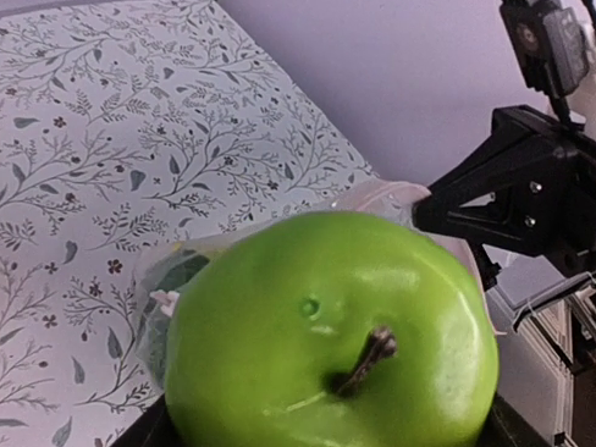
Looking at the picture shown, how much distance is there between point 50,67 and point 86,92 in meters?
0.067

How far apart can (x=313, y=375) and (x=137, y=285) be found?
0.383m

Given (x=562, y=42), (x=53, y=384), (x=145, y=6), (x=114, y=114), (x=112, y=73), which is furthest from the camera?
(x=145, y=6)

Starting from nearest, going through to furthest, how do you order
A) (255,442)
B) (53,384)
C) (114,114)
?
(255,442), (53,384), (114,114)

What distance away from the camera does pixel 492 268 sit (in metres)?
0.566

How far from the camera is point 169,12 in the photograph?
701mm

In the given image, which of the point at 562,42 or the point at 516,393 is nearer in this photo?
the point at 562,42

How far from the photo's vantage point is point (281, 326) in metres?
0.073

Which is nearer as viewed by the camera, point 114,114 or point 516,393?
point 114,114

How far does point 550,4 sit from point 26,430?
17.95 inches

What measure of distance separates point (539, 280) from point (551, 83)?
77.4 cm

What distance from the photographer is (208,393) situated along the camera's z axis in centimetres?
7.3

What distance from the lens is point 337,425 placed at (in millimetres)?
71

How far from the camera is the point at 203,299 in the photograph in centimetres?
7.9

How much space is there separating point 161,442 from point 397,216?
0.155 m

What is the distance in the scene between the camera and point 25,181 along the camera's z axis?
387 millimetres

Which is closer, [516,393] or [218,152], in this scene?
[218,152]

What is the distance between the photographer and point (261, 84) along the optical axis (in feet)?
2.444

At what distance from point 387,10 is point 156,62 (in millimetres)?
437

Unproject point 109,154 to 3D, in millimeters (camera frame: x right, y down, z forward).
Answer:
(-233, -82, 473)

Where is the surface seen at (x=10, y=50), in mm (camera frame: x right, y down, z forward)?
(-401, -228, 446)

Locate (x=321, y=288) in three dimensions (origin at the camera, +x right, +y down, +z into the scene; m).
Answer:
(0.004, 0.012, 0.074)

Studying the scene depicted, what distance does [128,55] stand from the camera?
1.896ft
